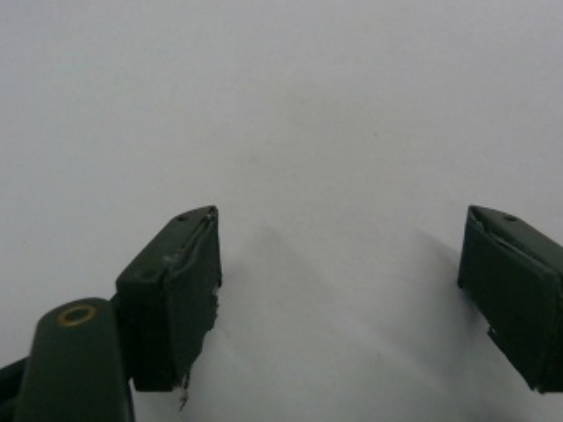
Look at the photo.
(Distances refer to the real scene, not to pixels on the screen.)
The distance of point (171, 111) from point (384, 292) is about 96 mm.
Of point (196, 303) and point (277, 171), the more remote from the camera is point (277, 171).
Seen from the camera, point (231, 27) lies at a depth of 162 mm.
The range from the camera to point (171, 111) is 140 mm.
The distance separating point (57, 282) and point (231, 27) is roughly 117 mm.
